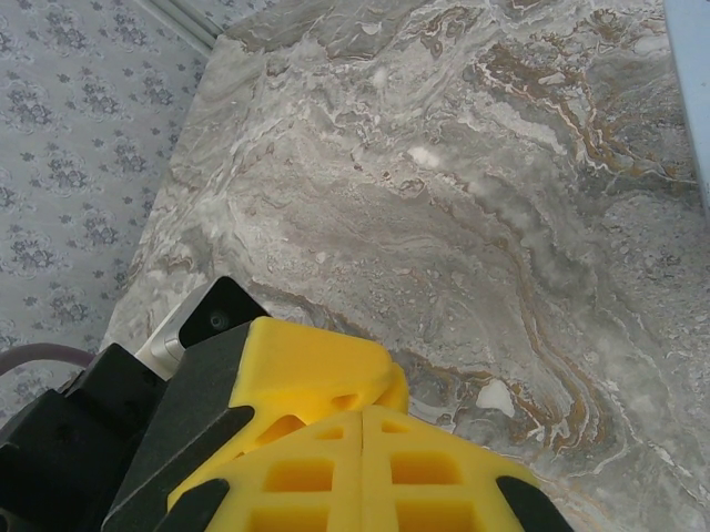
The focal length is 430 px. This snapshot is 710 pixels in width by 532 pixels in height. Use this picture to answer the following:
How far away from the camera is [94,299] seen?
61.9cm

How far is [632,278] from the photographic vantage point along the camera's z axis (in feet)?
0.704

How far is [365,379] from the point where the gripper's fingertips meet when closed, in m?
0.014

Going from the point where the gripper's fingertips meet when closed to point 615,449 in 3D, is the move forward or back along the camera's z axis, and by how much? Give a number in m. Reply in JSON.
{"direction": "forward", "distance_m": 0.104}

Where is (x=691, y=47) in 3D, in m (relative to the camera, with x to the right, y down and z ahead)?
(0.125, -0.082, 0.160)

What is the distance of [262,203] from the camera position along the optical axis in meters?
0.438

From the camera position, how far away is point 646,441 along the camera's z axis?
191 mm

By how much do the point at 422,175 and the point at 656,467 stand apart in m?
0.220

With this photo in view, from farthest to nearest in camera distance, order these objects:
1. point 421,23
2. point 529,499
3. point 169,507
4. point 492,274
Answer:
point 421,23
point 492,274
point 169,507
point 529,499

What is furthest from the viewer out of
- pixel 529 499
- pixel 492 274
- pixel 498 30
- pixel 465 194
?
pixel 498 30

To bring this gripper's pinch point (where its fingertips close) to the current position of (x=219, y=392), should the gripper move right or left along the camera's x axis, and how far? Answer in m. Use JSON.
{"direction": "left", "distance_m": 0.034}

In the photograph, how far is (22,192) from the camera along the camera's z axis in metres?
0.547

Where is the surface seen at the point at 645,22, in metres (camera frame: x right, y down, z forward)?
(0.170, -0.144, 0.252)

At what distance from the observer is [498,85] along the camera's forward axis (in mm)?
303

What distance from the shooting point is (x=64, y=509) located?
109mm

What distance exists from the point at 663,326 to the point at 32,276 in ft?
2.207

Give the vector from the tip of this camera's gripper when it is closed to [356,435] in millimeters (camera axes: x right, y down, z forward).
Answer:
(-1, -5, -15)

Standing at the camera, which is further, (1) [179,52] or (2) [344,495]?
(1) [179,52]

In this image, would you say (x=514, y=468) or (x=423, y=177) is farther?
(x=423, y=177)

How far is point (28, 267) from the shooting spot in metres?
0.556

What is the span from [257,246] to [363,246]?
131 mm

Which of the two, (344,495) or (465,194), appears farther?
(465,194)

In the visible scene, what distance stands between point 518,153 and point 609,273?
0.319 ft

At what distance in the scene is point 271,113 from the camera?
48.4 centimetres

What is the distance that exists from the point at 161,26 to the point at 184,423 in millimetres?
740

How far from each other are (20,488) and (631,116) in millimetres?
305

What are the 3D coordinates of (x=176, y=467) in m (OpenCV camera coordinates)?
(-0.038, 0.043, 0.092)
